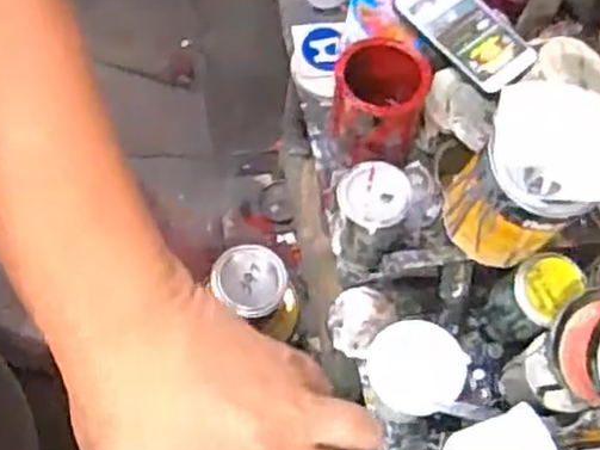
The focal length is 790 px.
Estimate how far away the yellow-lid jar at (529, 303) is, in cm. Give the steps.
Endpoints: (490, 336), (570, 258)
Physical span ≈ 11.8 cm
Span in pixels = √((570 − 490)² + (336 − 258)²) = 112 px
Distance from the camera = focal length × physical span / span in pixels = 790 × 11.8 / 112 = 83.2 cm
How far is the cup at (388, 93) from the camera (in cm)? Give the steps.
Endpoints: (382, 37), (382, 160)
Physical span ≈ 13.8 cm
Span in pixels = 160 − 37 = 123 px
Distance from the camera = focal length × physical span / span in pixels = 790 × 13.8 / 123 = 88.6 cm
